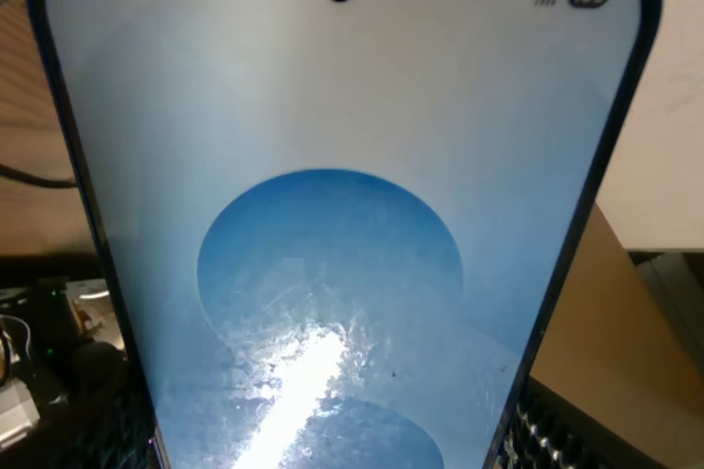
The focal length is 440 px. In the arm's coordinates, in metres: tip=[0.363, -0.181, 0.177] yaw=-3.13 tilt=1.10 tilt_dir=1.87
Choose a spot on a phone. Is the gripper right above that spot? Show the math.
Phone: at (342, 152)
Going straight down, the gripper lands at: (325, 394)
Gap right in the image ≈ 0.023 m
Gap up in the image ≈ 0.036 m
Image right, in the arm's axes = (cos(yaw), sin(yaw)) = (cos(-3.13), sin(-3.13)) = (-1.000, -0.012)
Image up, in the arm's axes = (-sin(yaw), cos(yaw)) = (0.012, -1.000)
Move = gap right × image right + gap up × image up = 0.023 × (-1.000, -0.012) + 0.036 × (0.012, -1.000) = (-0.023, -0.036) m
Goal = tip + move = (0.363, -0.181) + (-0.023, -0.036) = (0.340, -0.217) m
Length of the move = √((-0.023)² + (-0.036)²) = 0.043 m
Lined up (within 0.02 m)? 0.043 ≥ 0.02, so no
